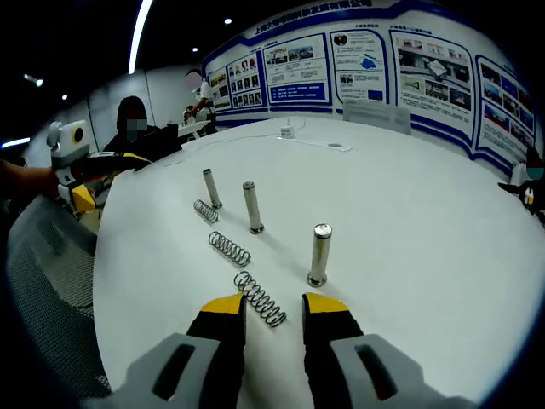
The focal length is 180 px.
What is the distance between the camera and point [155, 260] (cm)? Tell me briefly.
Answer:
Around 17 cm.
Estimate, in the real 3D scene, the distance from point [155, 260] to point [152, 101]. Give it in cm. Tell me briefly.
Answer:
~489 cm
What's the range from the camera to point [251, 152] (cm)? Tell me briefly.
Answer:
46 cm.
